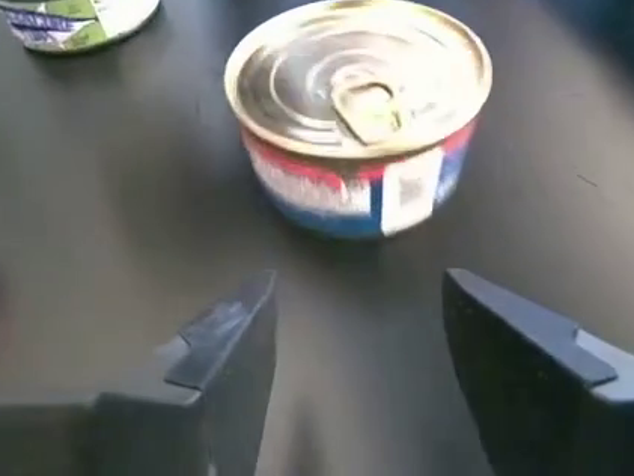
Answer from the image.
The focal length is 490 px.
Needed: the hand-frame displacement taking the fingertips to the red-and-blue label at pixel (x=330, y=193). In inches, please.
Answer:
left: 0.3 inches, then up: 0.3 inches, then forward: 1.8 inches
